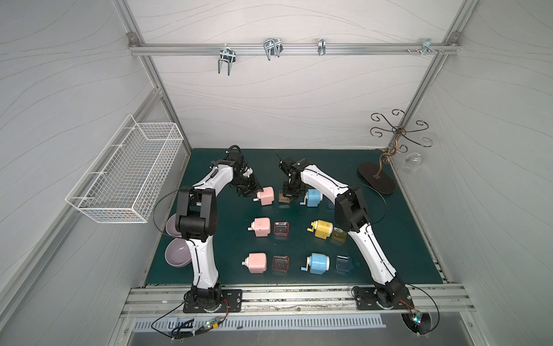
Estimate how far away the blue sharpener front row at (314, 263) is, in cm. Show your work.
True size ≈ 8.0 cm
Edges: (314, 252), (314, 274)
Size in the image = 274 - 252 = 22 px
Focal length ≈ 210 px
Distance from the camera = focal length × true size / size in the image = 210 × 8.0 / 22 = 76.4 cm
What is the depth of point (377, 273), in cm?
65.8
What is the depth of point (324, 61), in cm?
88.2
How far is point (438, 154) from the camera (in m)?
0.872
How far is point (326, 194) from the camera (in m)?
0.686
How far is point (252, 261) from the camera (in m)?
0.769
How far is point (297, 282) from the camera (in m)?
0.795
